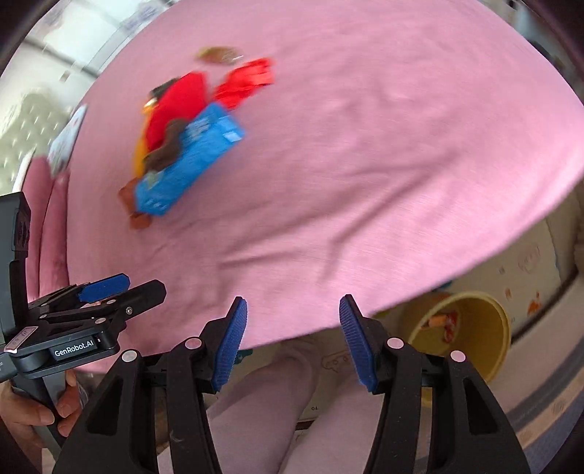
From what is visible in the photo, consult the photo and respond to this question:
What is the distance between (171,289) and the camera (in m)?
0.262

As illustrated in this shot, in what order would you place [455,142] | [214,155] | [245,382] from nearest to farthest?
[455,142] → [214,155] → [245,382]

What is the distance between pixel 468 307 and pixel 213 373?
69.6 cm

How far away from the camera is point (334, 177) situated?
206mm

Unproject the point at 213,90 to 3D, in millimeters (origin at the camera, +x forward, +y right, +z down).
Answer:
(287, -126, -254)

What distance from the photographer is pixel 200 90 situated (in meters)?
0.248

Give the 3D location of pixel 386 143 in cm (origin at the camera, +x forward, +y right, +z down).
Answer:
(19.1, 9.4, -10.0)

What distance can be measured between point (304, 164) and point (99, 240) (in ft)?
1.624

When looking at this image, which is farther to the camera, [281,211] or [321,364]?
[321,364]

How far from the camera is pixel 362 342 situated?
7.9 cm

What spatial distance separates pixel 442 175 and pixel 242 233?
0.207 m

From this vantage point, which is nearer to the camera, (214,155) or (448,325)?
(214,155)

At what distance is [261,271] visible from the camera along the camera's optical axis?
0.215 meters

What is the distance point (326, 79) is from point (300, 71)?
45 millimetres

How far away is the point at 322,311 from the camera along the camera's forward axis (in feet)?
0.661

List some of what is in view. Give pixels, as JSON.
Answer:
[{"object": "yellow bin", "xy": [500, 328]}]

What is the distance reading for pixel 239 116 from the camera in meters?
0.259

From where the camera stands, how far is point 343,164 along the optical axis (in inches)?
8.05
